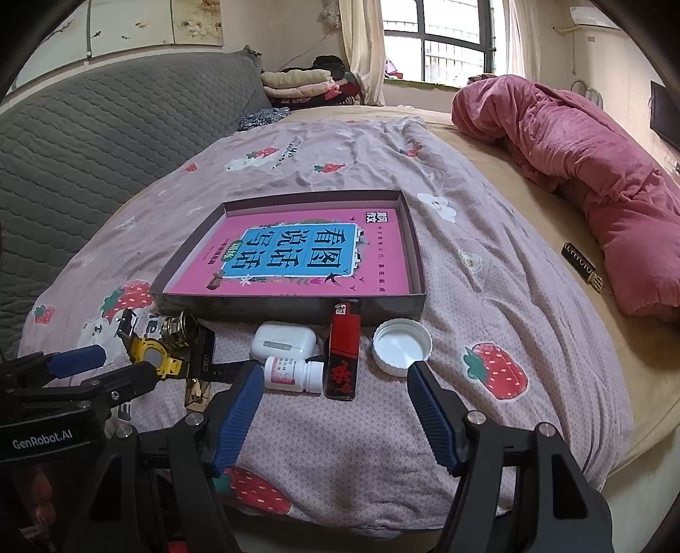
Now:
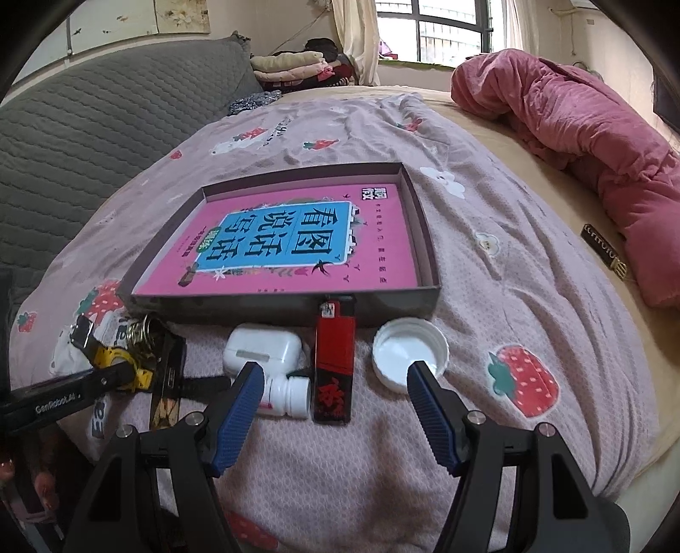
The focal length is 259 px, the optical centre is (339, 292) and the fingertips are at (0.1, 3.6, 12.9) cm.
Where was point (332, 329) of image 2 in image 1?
[343, 323]
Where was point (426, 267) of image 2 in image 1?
[417, 280]
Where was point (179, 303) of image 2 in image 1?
[209, 302]
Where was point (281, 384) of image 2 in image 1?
[302, 366]
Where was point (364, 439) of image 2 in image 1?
[366, 410]
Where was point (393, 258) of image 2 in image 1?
[391, 273]
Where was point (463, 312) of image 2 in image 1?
[445, 316]
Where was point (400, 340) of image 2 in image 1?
[395, 335]
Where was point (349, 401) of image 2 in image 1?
[355, 381]
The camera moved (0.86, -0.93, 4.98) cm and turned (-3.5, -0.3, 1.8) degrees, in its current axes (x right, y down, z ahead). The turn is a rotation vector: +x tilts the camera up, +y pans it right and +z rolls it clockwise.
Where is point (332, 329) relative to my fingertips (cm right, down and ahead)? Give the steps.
Match in image 1: (343, 323)
Lens distortion: small
Without the rotation = (343, 323) rotated by (3.5, 0.3, -1.8) degrees = (345, 307)
Shift in y = 307 - 329 = -22 px
Pixels from centre = 307 - 292 = 15 px
Depth = (focal length · move down - pixels from centre · move ahead) / shift = (259 · (-0.93) - 15 · 4.98) / (-22) = (-240.87 - 74.7) / (-22) = -315.57 / (-22) = 14.3 cm
Right of the camera = (x - centre x) · depth / focal length = (332 - 339) · 14.3 / 259 = -0.4 cm
Down from the camera = (y - centre y) · depth / focal length = (329 - 292) · 14.3 / 259 = 2.0 cm
Offset = (right, down, depth) - fingertips = (-0.4, 2.0, 14.3) - (0.1, 3.6, 12.9) = (-0.5, -1.6, 1.4) cm
Would the fingertips close on that exact spot? no
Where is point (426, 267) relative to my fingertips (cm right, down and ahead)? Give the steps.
Match in image 1: (417, 280)
Lens distortion: small
Without the rotation = (417, 280) rotated by (3.5, 0.3, -1.8) degrees = (418, 262)
Shift in x = 418 - 426 = -8 px, too small to triangulate
Estimated depth ≈ 18.4 cm
Right of the camera ≈ 6.5 cm
Down from the camera ≈ -1.9 cm
Offset = (right, down, depth) - fingertips = (6.5, -1.9, 18.4) - (0.1, 3.6, 12.9) = (6.4, -5.5, 5.5) cm
Would the fingertips close on that exact spot? no
